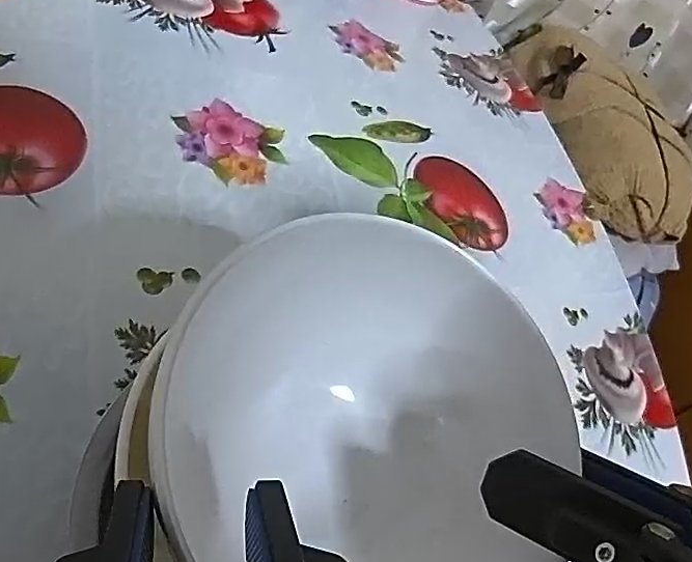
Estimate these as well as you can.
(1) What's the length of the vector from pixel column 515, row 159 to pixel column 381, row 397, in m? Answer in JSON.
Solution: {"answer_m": 0.299}
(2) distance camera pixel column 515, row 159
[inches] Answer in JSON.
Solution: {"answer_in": 17.0}
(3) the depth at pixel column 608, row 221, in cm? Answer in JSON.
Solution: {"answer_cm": 69.8}
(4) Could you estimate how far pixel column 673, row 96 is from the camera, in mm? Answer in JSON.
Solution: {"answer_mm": 877}
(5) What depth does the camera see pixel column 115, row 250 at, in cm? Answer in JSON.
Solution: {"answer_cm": 23.8}
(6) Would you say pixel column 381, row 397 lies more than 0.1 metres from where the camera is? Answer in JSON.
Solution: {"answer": true}
